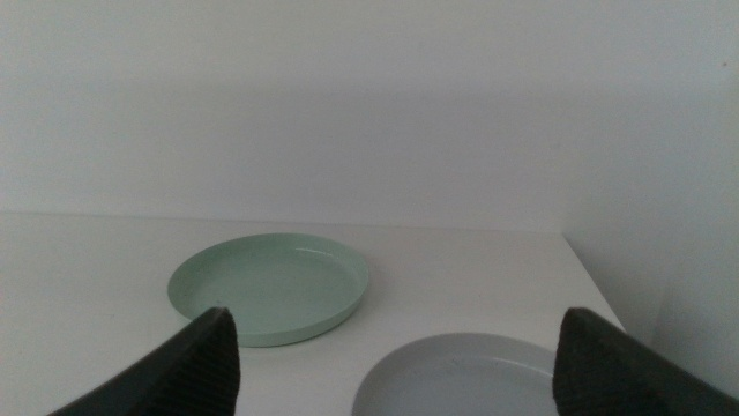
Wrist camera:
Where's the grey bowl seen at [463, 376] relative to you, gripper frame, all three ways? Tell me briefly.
6.6cm right, 19.5cm down and 23.9cm forward to get there.
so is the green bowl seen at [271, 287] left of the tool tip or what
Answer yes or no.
Yes
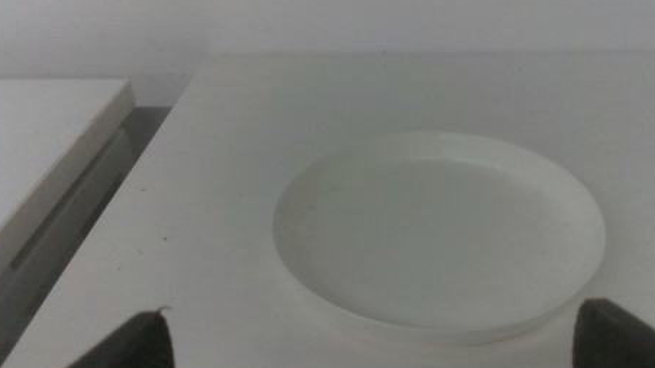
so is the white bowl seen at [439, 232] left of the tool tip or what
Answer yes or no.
No
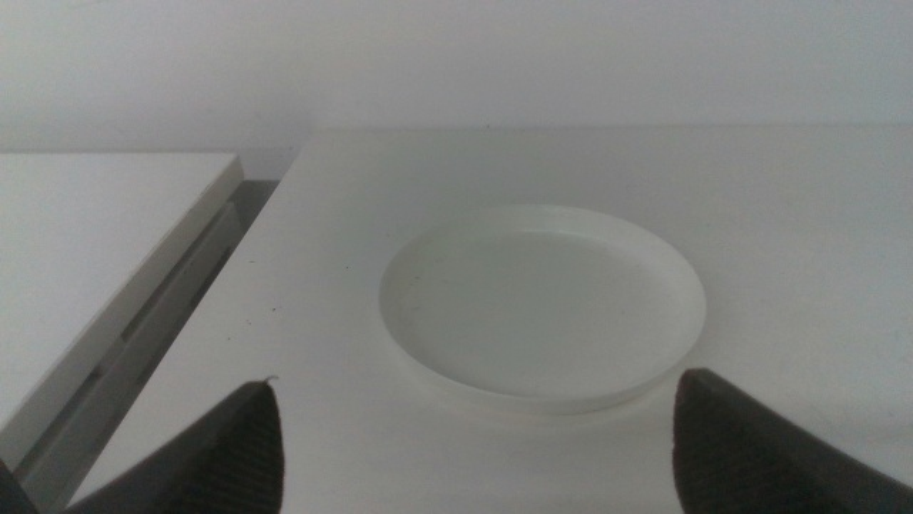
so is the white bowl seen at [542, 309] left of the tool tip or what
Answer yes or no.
No
